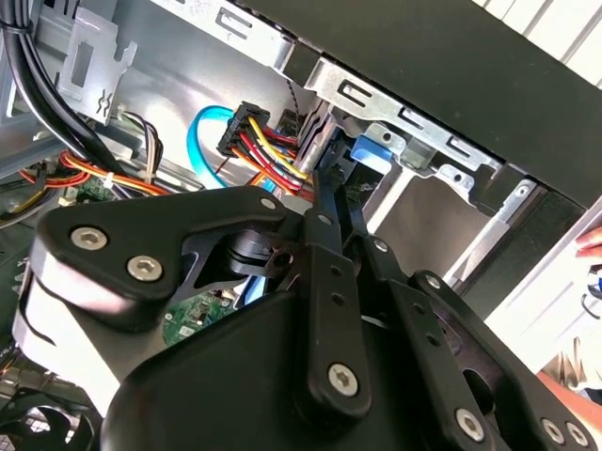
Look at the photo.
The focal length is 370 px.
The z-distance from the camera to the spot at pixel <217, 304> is 357 mm.
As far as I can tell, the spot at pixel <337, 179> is 160 mm from the camera.
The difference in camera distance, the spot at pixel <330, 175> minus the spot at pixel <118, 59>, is -69 mm.
